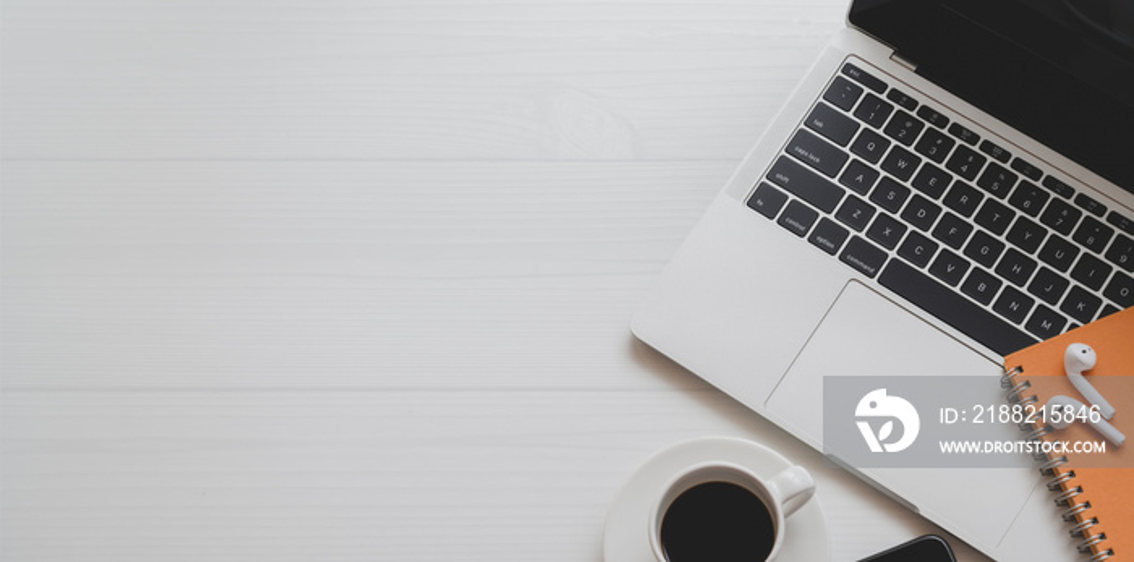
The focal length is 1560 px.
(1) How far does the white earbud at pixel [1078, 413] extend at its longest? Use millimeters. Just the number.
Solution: 42
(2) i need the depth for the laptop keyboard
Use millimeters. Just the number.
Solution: 808
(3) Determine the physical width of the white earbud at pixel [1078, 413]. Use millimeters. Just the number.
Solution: 15
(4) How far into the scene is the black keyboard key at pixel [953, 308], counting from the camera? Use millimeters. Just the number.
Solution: 791
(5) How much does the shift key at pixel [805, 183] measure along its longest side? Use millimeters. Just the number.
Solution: 39
